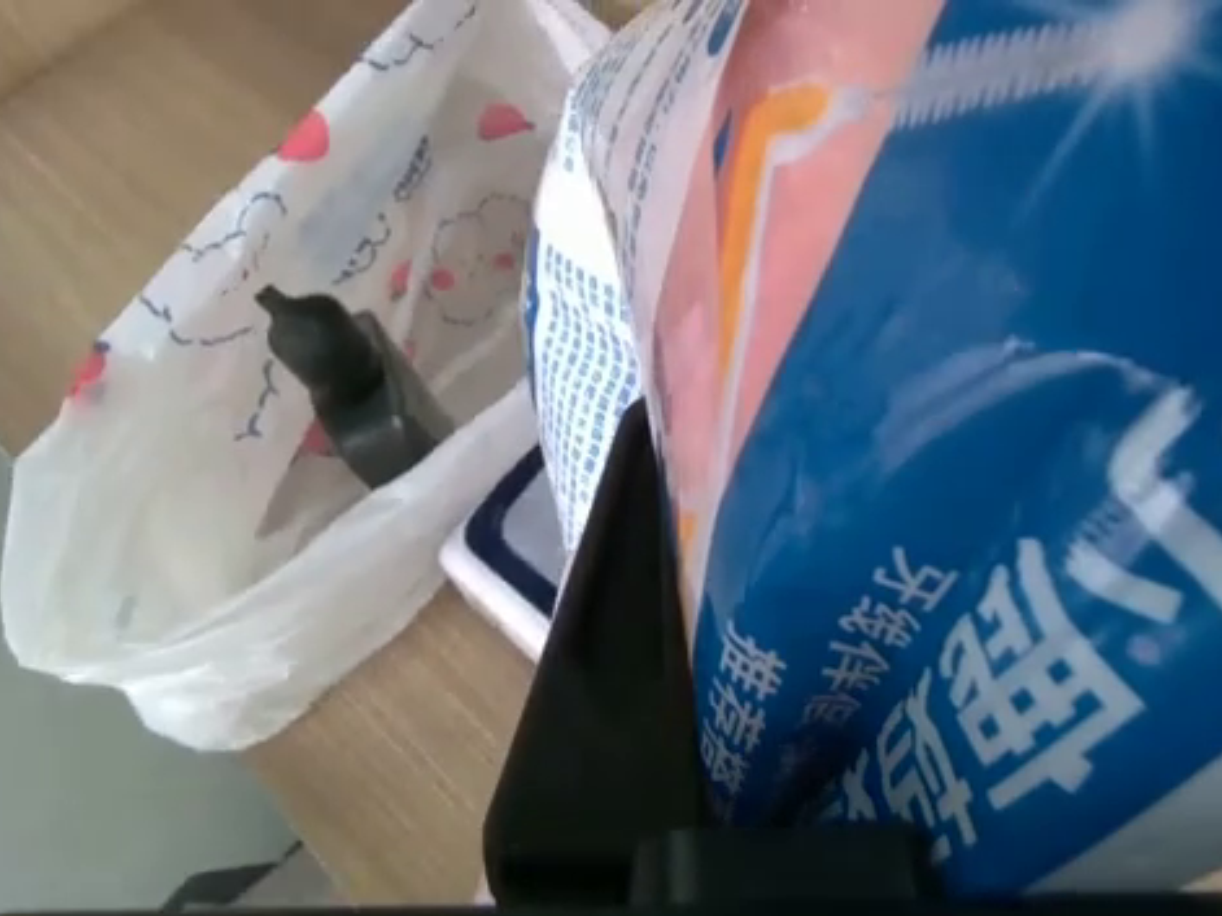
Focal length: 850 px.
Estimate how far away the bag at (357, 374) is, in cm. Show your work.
Actual size ~ 15.9 cm
Opposite edges: (177, 252), (499, 471)
Apparent size = sqrt((499 - 177)**2 + (471 - 252)**2) = 389 px
Depth = focal length * actual size / apparent size = 850 * 15.9 / 389 = 34.7 cm
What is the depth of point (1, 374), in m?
0.478
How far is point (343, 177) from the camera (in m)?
0.384
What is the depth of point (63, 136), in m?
0.576
